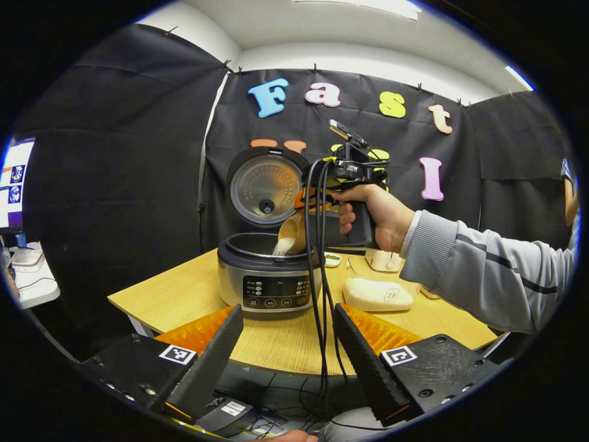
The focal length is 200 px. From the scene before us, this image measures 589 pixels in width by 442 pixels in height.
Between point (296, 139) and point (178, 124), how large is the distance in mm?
666

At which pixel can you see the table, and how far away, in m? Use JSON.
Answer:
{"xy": [175, 301], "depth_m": 0.330}

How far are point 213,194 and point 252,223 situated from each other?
678mm

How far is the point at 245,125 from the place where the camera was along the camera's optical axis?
3.318 feet

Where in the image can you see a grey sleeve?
(488, 276)

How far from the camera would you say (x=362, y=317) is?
0.372 feet

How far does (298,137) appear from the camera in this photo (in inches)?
39.84

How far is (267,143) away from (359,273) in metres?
0.895

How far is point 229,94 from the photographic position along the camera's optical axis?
3.168ft

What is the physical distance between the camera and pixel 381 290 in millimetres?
385

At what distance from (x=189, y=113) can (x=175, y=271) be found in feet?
3.105

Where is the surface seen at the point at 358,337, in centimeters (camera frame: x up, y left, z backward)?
(-7.5, -3.6, -8.9)

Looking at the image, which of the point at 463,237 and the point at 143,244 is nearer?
the point at 463,237

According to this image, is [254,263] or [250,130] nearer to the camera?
[254,263]

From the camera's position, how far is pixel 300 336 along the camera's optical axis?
29.8 centimetres

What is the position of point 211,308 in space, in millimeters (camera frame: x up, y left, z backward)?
(-203, 170, -340)

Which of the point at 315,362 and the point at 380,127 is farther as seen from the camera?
the point at 380,127

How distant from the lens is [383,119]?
922 mm

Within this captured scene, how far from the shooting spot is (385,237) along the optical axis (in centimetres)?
23.4
